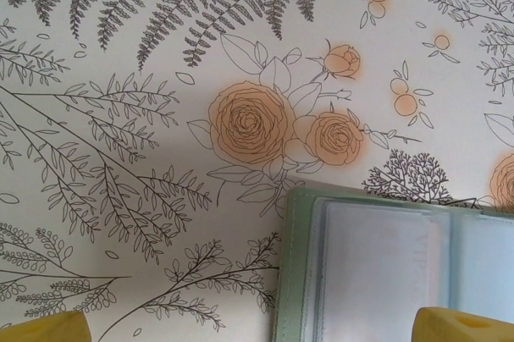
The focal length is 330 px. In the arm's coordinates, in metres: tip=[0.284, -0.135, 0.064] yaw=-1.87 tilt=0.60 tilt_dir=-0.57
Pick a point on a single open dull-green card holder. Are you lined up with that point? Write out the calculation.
Single open dull-green card holder: pixel (290, 296)
Going straight down, the gripper lands at: (230, 297)
Offset right in the image ≈ 0.027 m
Offset up in the image ≈ -0.001 m
Image right, in the arm's axes = (cos(yaw), sin(yaw)) = (cos(-1.87), sin(-1.87)) = (-0.295, -0.956)
Image up, in the arm's axes = (-sin(yaw), cos(yaw)) = (0.956, -0.295)
Move = offset right · image right + offset up · image up = 0.027 · (-0.295, -0.956) + (-0.001) · (0.956, -0.295) = (-0.009, -0.026) m
Goal = tip + move = (0.284, -0.135) + (-0.009, -0.026) = (0.275, -0.161) m
Length of the move = √((-0.009)² + (-0.026)²) = 0.028 m
Lined up (within 0.02 m)? 0.028 ≥ 0.02, so no
